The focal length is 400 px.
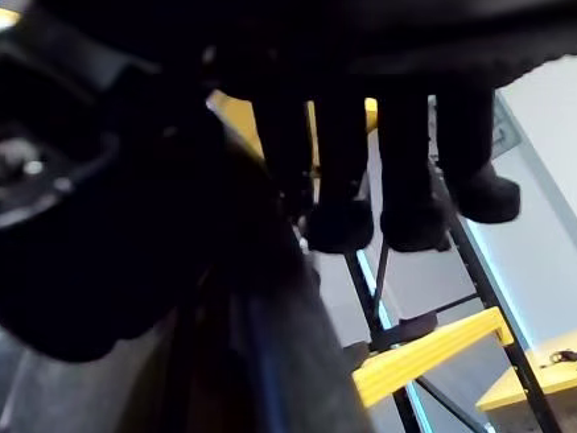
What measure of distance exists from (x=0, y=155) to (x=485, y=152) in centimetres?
9.9

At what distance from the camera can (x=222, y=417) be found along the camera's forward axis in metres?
0.055

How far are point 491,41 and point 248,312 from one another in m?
0.052

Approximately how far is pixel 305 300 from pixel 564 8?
0.180ft

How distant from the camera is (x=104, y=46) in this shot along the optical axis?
2.12 inches

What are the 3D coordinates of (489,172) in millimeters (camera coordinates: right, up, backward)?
(55, 12, -104)

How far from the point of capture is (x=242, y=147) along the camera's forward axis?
0.224ft

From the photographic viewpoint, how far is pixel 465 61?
2.27 inches

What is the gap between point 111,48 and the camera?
5.4 centimetres

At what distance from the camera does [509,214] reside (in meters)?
0.104

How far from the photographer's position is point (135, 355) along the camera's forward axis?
0.062 metres

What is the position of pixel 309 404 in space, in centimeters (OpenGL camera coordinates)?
(0.3, -2.4, -5.3)

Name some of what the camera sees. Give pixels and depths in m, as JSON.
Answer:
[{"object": "housing", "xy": [99, 419], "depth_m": 0.059}]

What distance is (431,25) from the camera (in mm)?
51

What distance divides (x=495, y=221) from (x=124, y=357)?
9.3cm
